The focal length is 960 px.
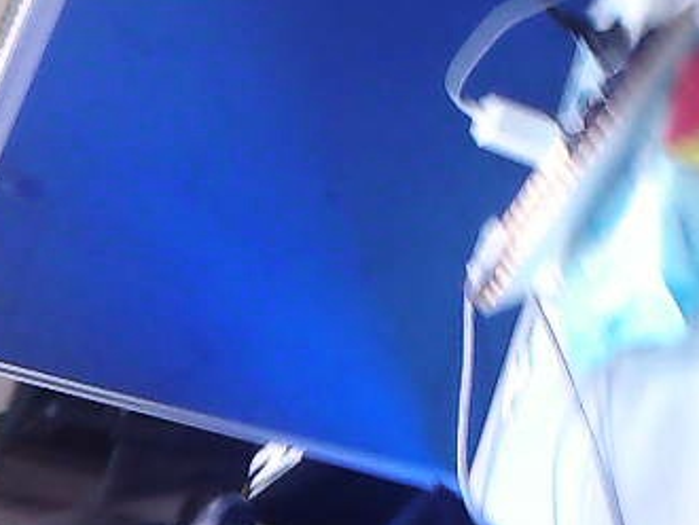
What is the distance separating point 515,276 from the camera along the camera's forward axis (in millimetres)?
610

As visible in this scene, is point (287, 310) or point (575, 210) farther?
point (287, 310)

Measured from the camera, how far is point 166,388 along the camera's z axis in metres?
0.821

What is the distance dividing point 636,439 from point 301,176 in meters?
0.370

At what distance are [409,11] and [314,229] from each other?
0.205 m

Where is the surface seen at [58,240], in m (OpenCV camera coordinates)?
(-0.227, -0.019, 0.807)

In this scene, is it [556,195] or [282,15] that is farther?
[282,15]

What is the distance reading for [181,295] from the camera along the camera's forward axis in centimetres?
81.7

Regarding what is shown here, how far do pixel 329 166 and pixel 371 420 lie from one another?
22.0 centimetres

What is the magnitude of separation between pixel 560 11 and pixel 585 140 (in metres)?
0.284

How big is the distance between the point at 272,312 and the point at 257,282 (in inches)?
1.09

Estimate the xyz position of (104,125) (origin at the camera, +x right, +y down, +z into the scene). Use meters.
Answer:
(-0.194, -0.111, 0.808)

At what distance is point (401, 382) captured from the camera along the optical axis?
84.2cm

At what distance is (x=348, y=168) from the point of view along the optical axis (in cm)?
82.4

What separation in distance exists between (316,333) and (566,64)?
323 mm

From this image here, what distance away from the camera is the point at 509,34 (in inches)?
32.78

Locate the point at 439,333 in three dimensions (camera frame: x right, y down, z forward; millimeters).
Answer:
(78, 62, 842)

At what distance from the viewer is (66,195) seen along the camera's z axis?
0.807 m

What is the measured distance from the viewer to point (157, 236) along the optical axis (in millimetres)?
813

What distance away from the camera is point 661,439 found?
1.809 ft

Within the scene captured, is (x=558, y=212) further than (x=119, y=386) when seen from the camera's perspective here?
No
